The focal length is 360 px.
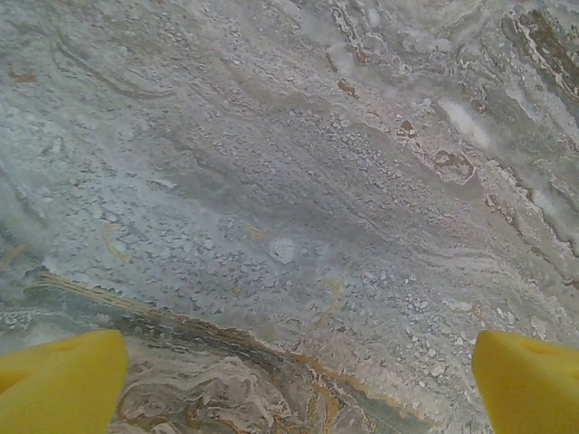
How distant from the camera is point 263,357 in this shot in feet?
0.44

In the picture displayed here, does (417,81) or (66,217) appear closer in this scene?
(66,217)

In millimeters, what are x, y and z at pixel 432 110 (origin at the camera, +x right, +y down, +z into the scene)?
(69, -53, 174)

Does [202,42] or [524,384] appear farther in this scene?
[202,42]

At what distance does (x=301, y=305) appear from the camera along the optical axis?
0.462 feet

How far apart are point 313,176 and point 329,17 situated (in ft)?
0.27

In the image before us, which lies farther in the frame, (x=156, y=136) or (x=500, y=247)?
(x=500, y=247)

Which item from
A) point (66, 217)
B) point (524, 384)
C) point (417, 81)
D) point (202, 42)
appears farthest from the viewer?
point (417, 81)

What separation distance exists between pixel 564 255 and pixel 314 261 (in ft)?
0.43

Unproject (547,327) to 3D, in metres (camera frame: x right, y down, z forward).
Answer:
(0.119, 0.052, 0.164)

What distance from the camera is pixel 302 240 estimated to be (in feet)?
0.48

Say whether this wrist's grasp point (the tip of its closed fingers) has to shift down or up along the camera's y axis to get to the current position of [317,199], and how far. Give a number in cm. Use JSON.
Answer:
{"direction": "up", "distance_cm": 4.3}

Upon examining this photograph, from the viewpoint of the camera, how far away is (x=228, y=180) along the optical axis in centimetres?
14.4

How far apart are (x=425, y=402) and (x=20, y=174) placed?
0.18m

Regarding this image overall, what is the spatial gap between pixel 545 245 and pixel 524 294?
0.095 feet

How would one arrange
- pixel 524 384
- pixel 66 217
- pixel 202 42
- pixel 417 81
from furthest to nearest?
1. pixel 417 81
2. pixel 202 42
3. pixel 66 217
4. pixel 524 384

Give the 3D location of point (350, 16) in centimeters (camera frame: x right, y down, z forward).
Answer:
(2.8, -10.0, 17.5)

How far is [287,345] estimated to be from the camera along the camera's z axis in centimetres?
13.6

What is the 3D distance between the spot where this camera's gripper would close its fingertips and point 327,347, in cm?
5.1

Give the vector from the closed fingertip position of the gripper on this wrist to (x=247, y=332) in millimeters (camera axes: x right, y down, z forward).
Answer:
(-19, 8, 41)

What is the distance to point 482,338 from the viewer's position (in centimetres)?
9.0

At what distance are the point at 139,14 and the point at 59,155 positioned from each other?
7.0cm

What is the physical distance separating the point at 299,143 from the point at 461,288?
0.10m

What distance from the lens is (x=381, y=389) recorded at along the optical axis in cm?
14.1

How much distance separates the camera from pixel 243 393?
0.13 m

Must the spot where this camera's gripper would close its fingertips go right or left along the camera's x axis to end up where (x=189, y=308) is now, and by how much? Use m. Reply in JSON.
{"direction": "left", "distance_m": 0.040}

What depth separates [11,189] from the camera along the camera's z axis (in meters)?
0.13
